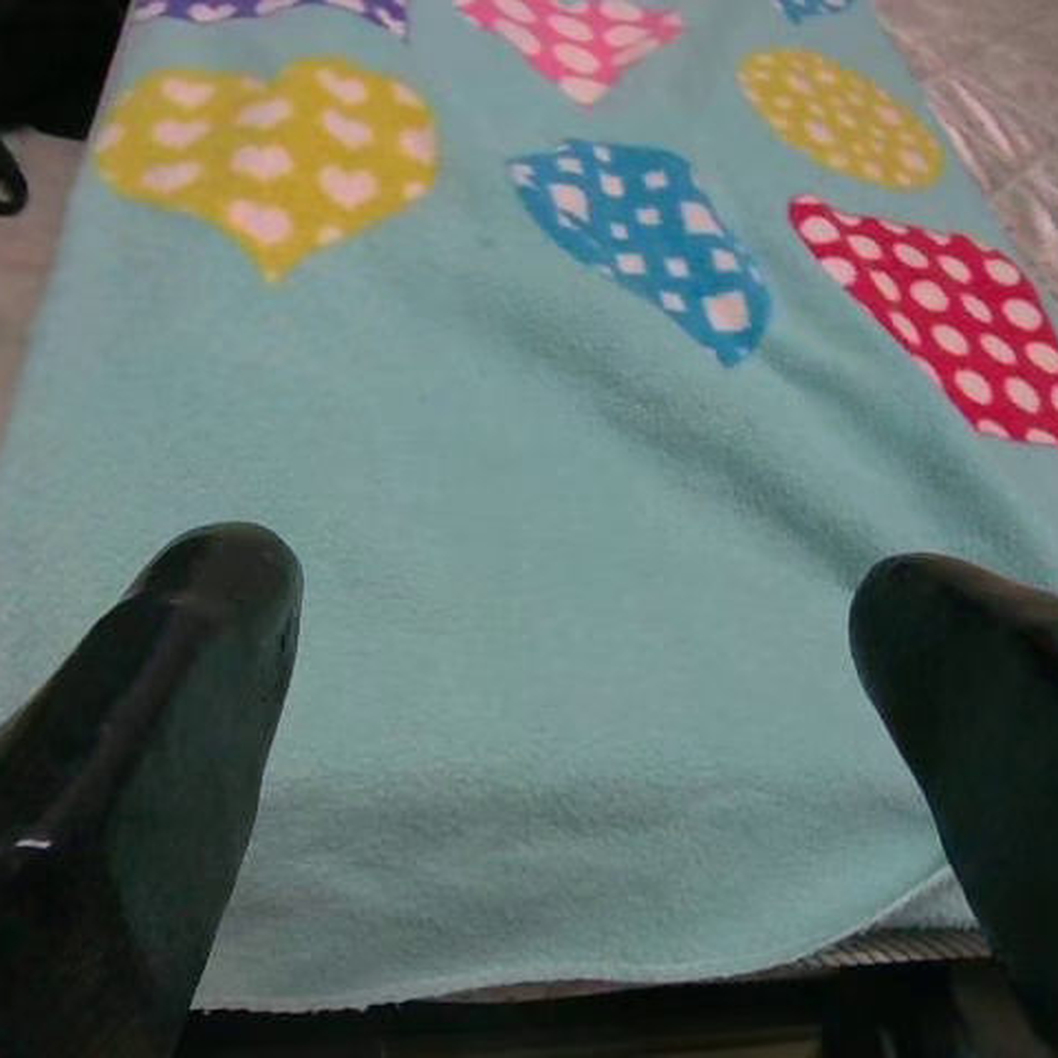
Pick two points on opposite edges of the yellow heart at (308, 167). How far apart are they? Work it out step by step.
Real span ≈ 12.1 cm
Edge pixels: (108, 183), (436, 157)
Apparent span = √((436 - 108)² + (183 - 157)²) = 329 px
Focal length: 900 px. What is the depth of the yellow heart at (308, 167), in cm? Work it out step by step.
Depth = focal length · real span / apparent span = 900 · 12.1 / 329 = 33.1 cm
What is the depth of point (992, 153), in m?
0.597
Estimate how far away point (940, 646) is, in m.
0.089
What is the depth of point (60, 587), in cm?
21.7
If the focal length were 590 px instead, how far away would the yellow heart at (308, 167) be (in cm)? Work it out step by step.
Depth = focal length · real span / apparent span = 590 · 12.1 / 329 = 21.7 cm
